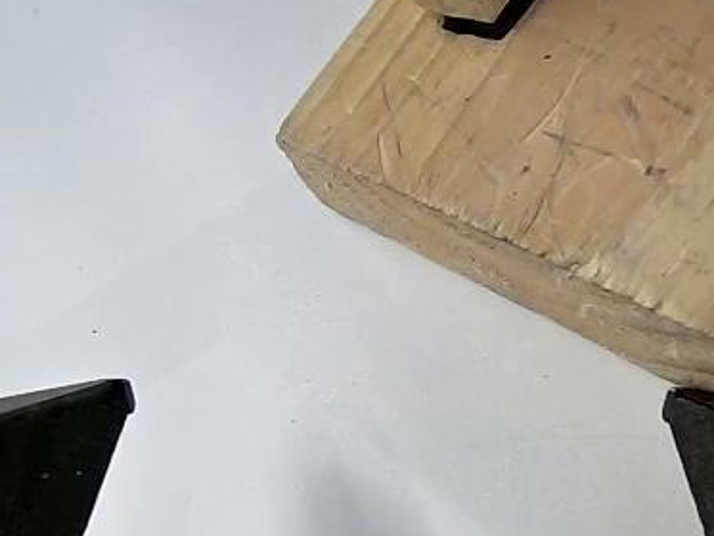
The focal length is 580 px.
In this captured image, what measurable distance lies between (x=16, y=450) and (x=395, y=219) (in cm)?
8.2

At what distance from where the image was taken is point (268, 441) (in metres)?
0.127

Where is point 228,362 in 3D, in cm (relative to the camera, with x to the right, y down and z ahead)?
(-3.1, 2.3, 14.1)

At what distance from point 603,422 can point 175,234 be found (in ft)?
0.397

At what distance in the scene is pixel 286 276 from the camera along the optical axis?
14.6 centimetres

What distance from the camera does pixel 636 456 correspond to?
9.6 centimetres

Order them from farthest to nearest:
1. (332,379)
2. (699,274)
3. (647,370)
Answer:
(332,379), (647,370), (699,274)

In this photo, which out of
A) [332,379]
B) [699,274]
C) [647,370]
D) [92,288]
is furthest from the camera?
[92,288]

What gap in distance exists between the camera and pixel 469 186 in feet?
0.343

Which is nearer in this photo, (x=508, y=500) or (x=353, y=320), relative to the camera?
(x=508, y=500)

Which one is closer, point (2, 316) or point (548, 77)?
point (548, 77)

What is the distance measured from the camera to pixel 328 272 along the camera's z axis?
142 mm

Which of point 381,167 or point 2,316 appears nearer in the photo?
point 381,167

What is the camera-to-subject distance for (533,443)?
0.344ft

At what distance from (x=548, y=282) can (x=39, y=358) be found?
0.137 metres

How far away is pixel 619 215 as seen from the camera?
3.44 inches

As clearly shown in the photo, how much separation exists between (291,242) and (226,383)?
3.9 cm

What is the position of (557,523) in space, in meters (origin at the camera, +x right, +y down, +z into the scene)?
(0.036, 0.046, 0.097)

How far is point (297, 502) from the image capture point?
11.8cm

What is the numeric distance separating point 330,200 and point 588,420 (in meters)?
0.081

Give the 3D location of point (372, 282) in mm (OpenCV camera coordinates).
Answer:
(4, 4, 136)

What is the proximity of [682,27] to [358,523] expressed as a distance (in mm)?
106

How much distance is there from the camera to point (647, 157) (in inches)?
3.52
